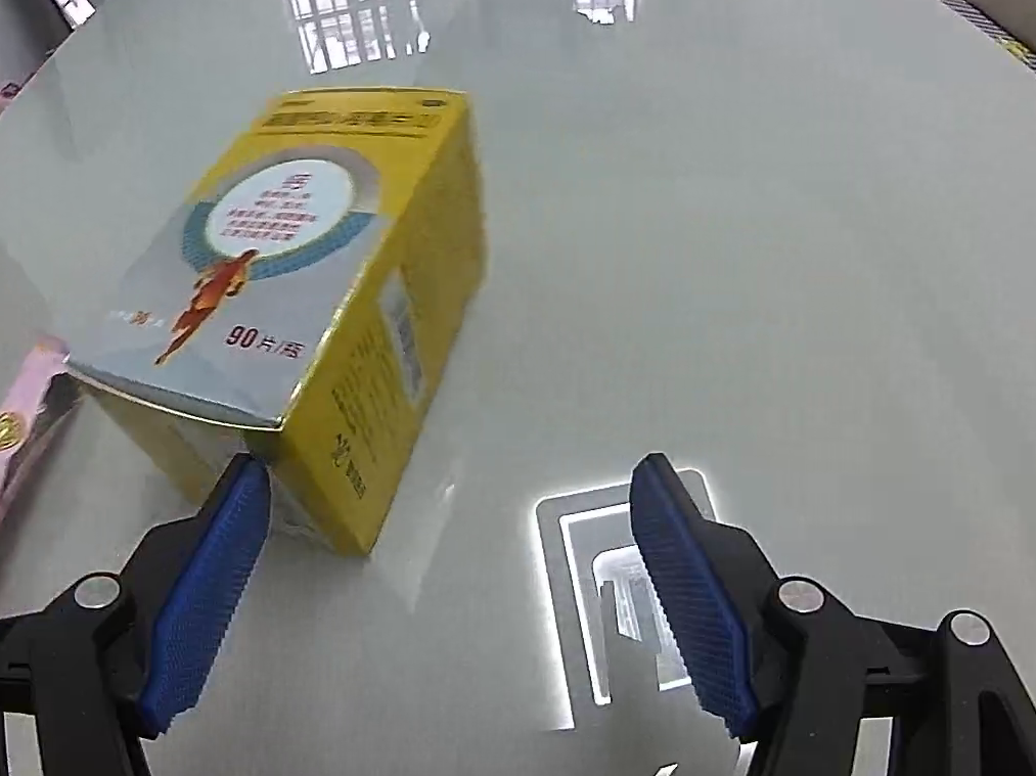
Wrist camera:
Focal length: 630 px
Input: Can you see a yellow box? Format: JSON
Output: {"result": true}
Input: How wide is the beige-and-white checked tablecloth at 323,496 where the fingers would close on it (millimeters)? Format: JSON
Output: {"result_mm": null}
